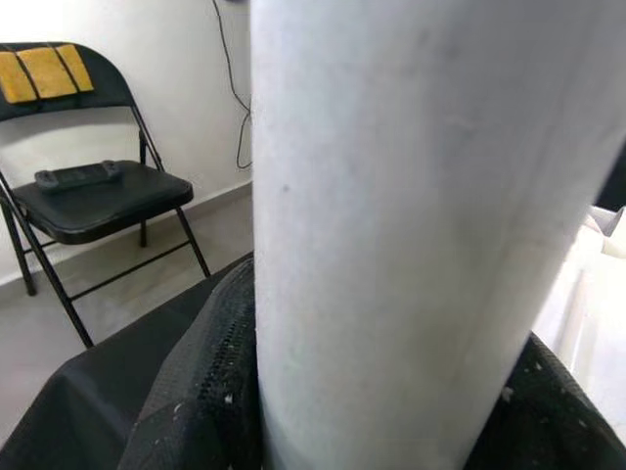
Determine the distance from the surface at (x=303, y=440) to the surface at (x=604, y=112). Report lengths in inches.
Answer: 2.3 in
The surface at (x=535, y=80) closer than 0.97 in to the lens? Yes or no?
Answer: No
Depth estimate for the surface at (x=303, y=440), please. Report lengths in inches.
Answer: 2.3 in
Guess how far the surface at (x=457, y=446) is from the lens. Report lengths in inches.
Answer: 2.4 in
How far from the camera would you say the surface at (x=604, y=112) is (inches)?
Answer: 1.8 in
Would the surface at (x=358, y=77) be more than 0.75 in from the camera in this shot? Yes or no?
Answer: Yes
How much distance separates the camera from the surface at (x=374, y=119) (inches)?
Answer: 1.9 in
